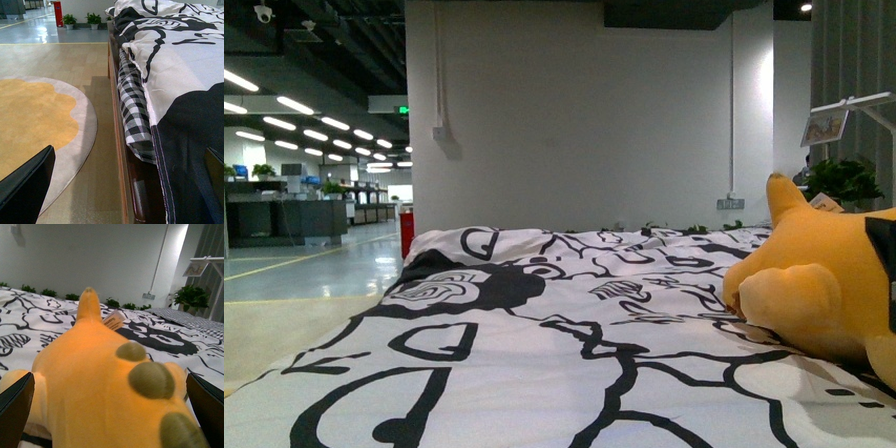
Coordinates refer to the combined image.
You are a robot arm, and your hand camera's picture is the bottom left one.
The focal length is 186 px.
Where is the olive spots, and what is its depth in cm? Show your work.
Location: (152, 380)
Edge pixels: (128, 380), (173, 380)
Apparent size = 173 - 128 = 45 px
True size ~ 2.0 cm
Distance from the camera = focal length * true size / apparent size = 186 * 2.0 / 45 = 8.3 cm
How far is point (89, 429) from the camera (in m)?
0.095
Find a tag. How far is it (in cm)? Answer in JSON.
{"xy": [113, 319], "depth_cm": 25.8}
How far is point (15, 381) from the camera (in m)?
0.164
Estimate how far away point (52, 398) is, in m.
0.134
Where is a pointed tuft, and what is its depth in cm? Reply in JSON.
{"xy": [89, 303], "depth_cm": 23.8}
